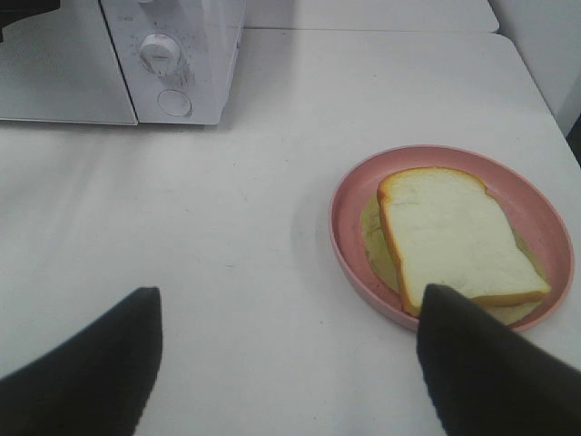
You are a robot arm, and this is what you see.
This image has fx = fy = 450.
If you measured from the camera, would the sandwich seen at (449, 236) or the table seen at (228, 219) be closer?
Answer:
sandwich
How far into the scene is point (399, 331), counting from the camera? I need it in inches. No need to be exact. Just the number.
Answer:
15
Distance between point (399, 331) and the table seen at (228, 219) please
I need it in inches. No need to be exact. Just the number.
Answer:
8
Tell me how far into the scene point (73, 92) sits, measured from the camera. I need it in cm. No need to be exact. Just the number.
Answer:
49
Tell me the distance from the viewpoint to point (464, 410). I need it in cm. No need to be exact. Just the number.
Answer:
10
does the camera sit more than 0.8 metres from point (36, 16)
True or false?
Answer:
false
